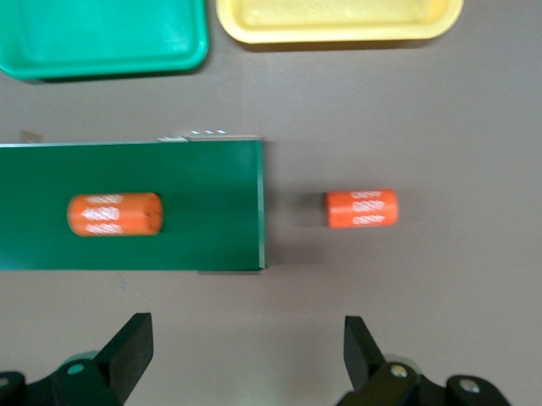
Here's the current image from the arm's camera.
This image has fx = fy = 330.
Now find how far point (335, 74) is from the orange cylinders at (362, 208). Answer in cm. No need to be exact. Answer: 16 cm
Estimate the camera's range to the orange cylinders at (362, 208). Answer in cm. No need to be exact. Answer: 38 cm
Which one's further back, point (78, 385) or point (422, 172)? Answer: Point (422, 172)
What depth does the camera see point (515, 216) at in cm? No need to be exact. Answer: 43 cm
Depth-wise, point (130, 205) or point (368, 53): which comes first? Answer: Point (130, 205)
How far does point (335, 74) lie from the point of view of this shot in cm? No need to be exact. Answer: 39 cm
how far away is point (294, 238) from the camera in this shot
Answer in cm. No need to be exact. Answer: 44 cm
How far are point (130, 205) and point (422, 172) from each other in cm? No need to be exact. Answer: 35 cm
